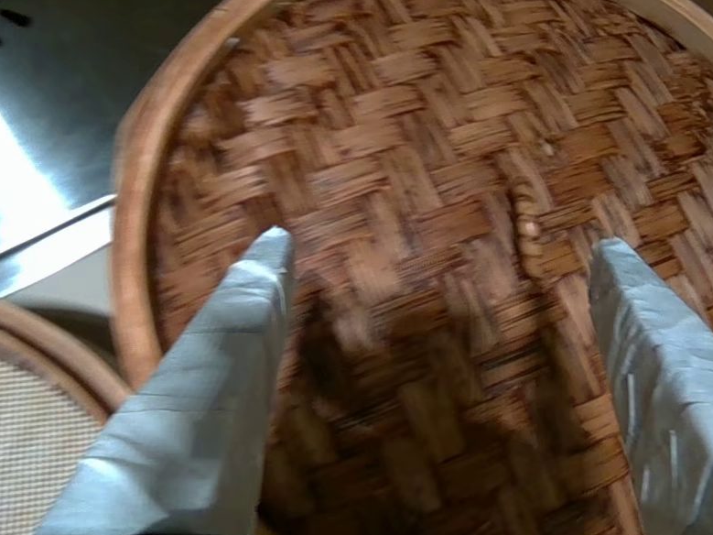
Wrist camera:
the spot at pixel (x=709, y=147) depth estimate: 23.2 centimeters.
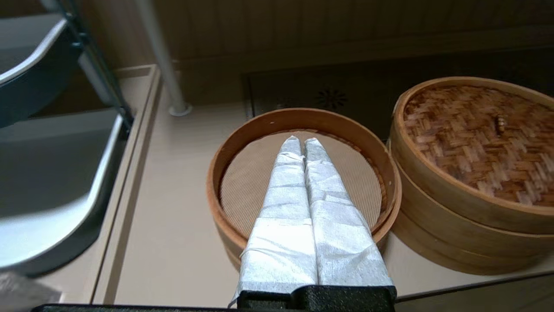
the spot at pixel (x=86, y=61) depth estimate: 49.5 centimeters.
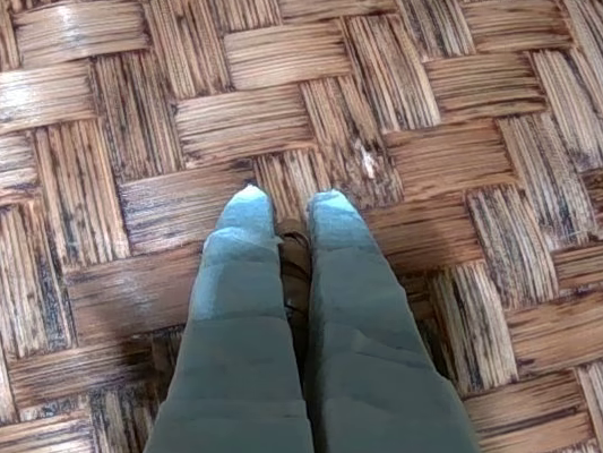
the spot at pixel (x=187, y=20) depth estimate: 14.1 centimeters.
